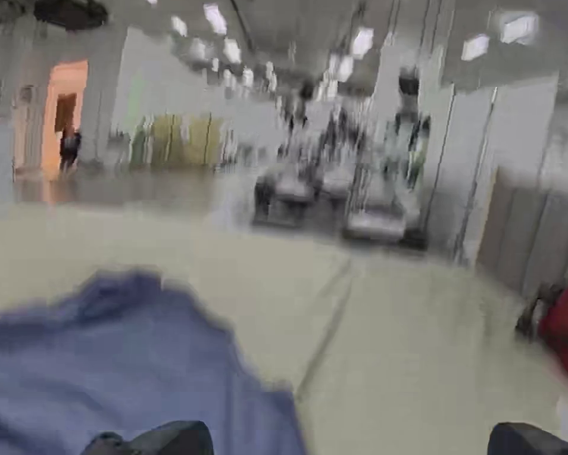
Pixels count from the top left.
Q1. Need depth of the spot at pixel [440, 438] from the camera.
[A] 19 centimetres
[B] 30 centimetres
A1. B

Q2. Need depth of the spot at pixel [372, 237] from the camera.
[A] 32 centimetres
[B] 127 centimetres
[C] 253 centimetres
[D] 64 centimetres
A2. C

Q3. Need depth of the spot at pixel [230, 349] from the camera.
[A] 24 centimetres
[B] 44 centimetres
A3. B

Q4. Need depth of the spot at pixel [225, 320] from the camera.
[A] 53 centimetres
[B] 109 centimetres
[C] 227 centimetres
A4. A

